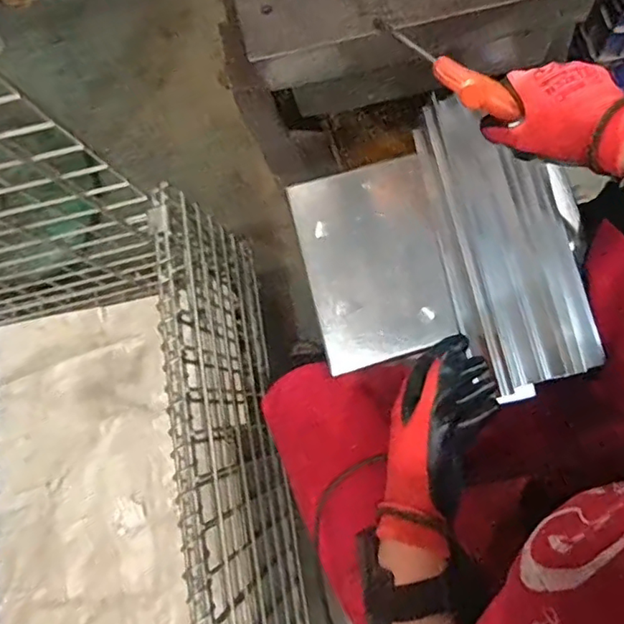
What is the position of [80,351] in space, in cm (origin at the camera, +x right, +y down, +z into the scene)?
(-38.3, 5.9, 108.6)

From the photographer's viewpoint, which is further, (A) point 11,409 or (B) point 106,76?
(B) point 106,76

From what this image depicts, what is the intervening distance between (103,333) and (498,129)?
84.2cm

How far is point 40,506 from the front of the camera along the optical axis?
105.4 cm

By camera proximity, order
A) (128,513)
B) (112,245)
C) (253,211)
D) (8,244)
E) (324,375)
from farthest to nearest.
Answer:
(253,211)
(128,513)
(112,245)
(8,244)
(324,375)

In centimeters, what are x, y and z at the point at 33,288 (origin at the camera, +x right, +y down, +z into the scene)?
(-43.1, -4.5, 101.3)

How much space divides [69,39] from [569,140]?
132.1 cm

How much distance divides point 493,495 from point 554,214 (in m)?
0.30

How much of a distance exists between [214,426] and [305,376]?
6.53 inches

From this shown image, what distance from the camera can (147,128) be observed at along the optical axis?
52.30 inches

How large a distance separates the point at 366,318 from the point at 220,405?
257 mm

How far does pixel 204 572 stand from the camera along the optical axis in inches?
26.80

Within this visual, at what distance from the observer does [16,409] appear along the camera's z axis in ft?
3.55

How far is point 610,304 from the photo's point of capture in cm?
52.9

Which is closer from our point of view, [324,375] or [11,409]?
[324,375]

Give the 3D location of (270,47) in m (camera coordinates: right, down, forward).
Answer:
(-0.038, -0.260, 0.549)

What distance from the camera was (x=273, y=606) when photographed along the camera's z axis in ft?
2.67

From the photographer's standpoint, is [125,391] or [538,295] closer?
[538,295]

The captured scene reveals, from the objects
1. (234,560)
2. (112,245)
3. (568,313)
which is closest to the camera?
(568,313)

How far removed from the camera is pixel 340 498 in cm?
60.0

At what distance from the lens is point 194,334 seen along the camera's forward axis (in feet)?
2.57

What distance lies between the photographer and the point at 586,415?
514 mm

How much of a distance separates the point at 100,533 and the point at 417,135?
817mm
